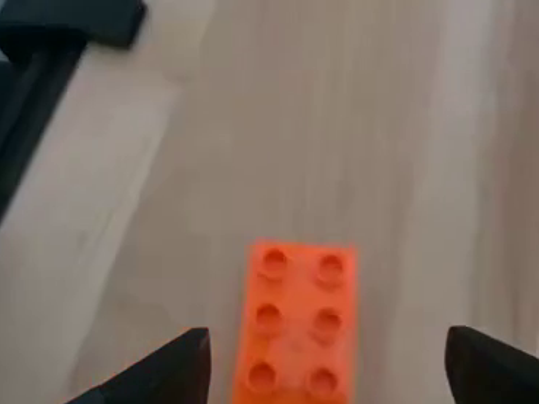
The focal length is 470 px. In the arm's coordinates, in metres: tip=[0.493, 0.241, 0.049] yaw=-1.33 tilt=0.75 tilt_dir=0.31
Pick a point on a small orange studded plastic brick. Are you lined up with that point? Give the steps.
Small orange studded plastic brick: pixel (297, 359)
Where the gripper would land if it went straight down: (325, 362)
Error right in the image ≈ -0.008 m
Error up in the image ≈ 0.001 m
Image right, in the arm's axes = (cos(yaw), sin(yaw)) = (cos(-1.33), sin(-1.33)) = (0.238, -0.971)
Image up, in the arm's axes = (-sin(yaw), cos(yaw)) = (0.971, 0.238)
Move = error right × image right + error up × image up = -0.008 × (0.238, -0.971) + 0.001 × (0.971, 0.238) = (-0.001, 0.008) m
Target = tip + move = (0.493, 0.241) + (-0.001, 0.008) = (0.492, 0.249) m
Distance to move = √((-0.001)² + 0.008²) = 0.008 m
Lined up (within 0.02 m)? 0.008 < 0.02, so yes
